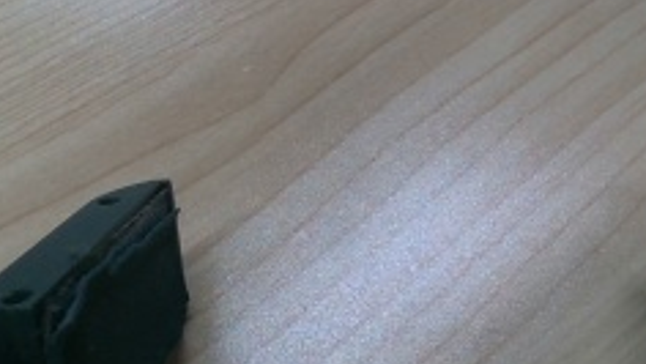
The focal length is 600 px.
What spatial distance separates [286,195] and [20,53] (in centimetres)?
6.7

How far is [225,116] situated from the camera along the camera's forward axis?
0.12m

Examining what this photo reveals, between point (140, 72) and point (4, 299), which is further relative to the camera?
point (140, 72)

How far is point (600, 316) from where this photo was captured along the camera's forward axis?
99 millimetres

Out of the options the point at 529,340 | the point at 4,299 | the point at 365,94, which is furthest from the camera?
the point at 365,94

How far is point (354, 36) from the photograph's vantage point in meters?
0.13

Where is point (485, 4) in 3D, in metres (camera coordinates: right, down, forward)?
(0.037, -0.040, 0.133)

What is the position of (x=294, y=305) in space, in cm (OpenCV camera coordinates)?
(-0.5, 2.2, 10.4)

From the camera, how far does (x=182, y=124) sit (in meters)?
0.12

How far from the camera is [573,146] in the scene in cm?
11.5

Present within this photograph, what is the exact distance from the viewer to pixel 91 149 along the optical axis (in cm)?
12.2

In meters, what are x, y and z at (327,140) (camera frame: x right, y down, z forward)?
(0.001, -0.008, 0.119)

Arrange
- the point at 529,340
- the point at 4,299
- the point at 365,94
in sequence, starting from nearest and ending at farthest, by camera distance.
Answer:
the point at 4,299
the point at 529,340
the point at 365,94

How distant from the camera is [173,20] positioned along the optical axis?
5.36 inches

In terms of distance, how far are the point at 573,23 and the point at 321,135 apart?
0.204ft

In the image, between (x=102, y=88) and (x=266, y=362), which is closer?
(x=266, y=362)

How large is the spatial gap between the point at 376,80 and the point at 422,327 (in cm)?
5.3

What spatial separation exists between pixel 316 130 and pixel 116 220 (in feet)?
0.16

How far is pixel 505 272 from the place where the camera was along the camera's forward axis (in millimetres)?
104

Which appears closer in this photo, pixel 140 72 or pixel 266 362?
pixel 266 362

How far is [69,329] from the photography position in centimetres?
6.7

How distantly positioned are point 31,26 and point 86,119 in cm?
2.9

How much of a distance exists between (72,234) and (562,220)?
0.08 metres
